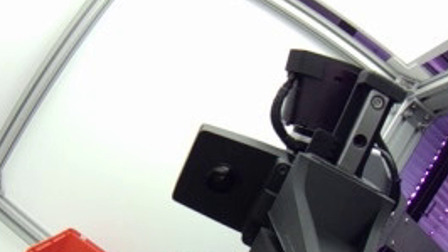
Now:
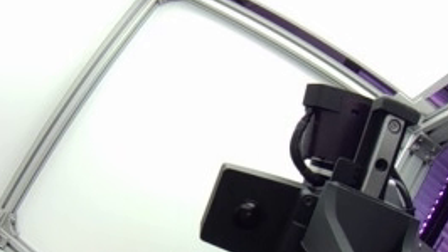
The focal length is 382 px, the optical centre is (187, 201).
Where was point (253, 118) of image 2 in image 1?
[241, 76]
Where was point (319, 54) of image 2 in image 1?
[313, 14]
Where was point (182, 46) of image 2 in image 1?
[170, 1]
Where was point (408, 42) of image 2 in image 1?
[404, 7]
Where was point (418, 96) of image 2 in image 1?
[414, 61]
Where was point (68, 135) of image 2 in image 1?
[52, 92]
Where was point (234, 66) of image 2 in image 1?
[224, 23]
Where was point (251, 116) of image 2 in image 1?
[239, 75]
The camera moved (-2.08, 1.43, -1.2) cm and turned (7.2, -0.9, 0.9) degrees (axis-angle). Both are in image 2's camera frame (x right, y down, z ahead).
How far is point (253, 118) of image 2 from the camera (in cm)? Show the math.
In image 1: (241, 76)
Lens distortion: too large to triangulate
Depth by eye: about 82.0 cm
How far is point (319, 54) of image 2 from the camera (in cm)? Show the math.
In image 1: (313, 14)
Lens distortion: too large to triangulate
Depth by eye: about 78.4 cm
